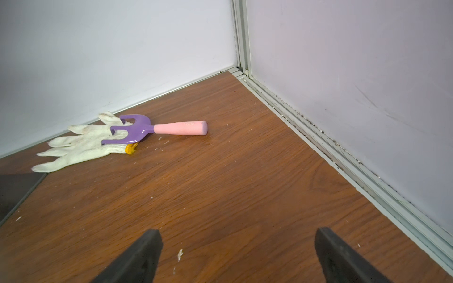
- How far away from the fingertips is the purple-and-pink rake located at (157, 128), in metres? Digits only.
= 0.292
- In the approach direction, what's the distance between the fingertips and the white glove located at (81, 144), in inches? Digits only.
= 9.5
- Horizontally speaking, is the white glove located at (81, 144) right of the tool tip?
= no
